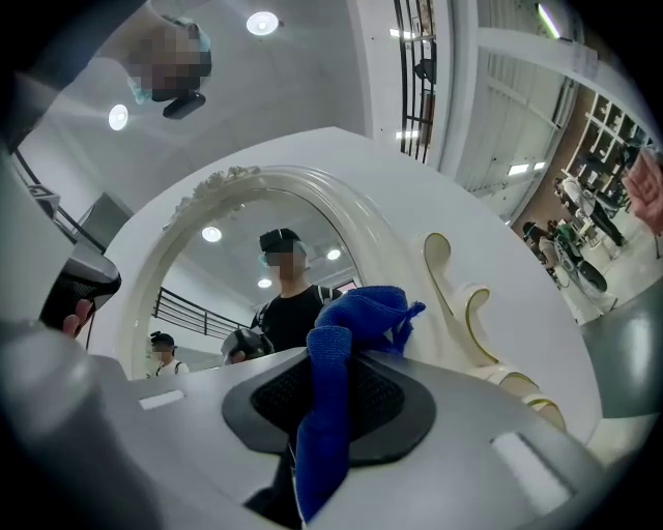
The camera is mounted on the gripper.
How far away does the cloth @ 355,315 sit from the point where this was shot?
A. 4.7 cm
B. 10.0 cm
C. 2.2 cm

B

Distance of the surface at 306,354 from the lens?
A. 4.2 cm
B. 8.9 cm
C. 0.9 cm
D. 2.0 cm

B

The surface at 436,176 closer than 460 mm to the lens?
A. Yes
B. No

A

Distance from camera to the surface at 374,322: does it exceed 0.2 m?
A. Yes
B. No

B

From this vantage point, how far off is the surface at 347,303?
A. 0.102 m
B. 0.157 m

A

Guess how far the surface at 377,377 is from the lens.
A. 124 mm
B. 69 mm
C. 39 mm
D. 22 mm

B

